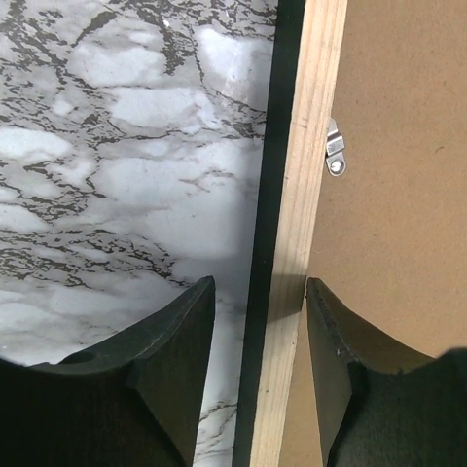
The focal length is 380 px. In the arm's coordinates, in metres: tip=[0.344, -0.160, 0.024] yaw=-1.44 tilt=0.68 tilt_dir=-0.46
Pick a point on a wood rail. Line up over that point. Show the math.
Wood rail: pixel (306, 146)
Going straight down, the gripper lands at: (258, 286)
Error right in the picture ≈ 0.016 m
Error up in the picture ≈ 0.053 m
Picture right, in the arm's axes = (cos(yaw), sin(yaw)) = (cos(-1.44), sin(-1.44)) = (0.130, -0.991)
Picture up, in the arm's axes = (-sin(yaw), cos(yaw)) = (0.991, 0.130)
Move = error right * picture right + error up * picture up = 0.016 * (0.130, -0.991) + 0.053 * (0.991, 0.130) = (0.055, -0.009) m
New position = tip + move = (0.344, -0.160) + (0.055, -0.009) = (0.399, -0.169) m
Length of the move = sqrt(0.055^2 + (-0.009)^2) = 0.056 m
Already lined up (within 0.02 m)? 0.056 >= 0.02, so no
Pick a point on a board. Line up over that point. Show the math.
Board: pixel (448, 196)
Going straight down, the gripper lands at: (258, 286)
Error right in the picture ≈ 0.097 m
Error up in the picture ≈ 0.027 m
Picture right, in the arm's axes = (cos(yaw), sin(yaw)) = (cos(-1.44), sin(-1.44)) = (0.130, -0.991)
Picture up, in the arm's axes = (-sin(yaw), cos(yaw)) = (0.991, 0.130)
Move = error right * picture right + error up * picture up = 0.097 * (0.130, -0.991) + 0.027 * (0.991, 0.130) = (0.039, -0.093) m
New position = tip + move = (0.344, -0.160) + (0.039, -0.093) = (0.383, -0.253) m
Length of the move = sqrt(0.039^2 + (-0.093)^2) = 0.101 m
Already lined up (within 0.02 m)? 0.101 >= 0.02, so no
